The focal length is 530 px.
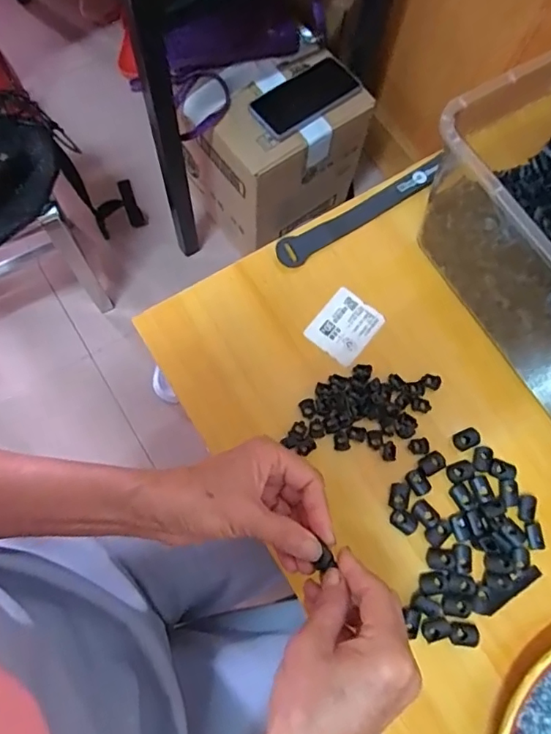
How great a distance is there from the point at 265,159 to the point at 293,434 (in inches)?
19.34

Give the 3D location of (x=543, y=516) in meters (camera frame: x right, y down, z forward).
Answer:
(0.211, 0.118, 0.417)

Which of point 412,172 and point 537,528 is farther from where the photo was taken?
point 412,172

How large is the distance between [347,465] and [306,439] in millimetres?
38

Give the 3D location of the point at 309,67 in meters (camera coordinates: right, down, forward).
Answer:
(0.054, -0.478, 0.830)

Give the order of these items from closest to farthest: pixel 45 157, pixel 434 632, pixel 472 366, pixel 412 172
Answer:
pixel 434 632 → pixel 472 366 → pixel 412 172 → pixel 45 157

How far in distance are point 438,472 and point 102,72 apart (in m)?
1.183

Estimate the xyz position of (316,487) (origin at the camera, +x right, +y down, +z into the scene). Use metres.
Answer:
(0.027, 0.079, 0.346)

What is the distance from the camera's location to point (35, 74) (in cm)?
122.4

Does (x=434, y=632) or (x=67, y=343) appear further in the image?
(x=67, y=343)

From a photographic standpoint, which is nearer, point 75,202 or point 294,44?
point 294,44

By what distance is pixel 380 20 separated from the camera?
0.807m

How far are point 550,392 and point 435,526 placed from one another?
14.6 centimetres

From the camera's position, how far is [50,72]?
1.207 meters

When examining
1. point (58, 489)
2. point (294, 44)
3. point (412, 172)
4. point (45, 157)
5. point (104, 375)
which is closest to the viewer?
point (58, 489)

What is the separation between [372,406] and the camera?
0.434 metres

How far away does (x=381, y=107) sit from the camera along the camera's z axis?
94.9 cm

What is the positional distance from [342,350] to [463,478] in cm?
14.3

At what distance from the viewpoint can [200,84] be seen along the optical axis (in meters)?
0.793

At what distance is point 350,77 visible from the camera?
80.6 cm

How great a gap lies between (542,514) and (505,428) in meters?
0.071

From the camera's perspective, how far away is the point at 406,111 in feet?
3.102

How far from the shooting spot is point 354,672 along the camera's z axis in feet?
0.878
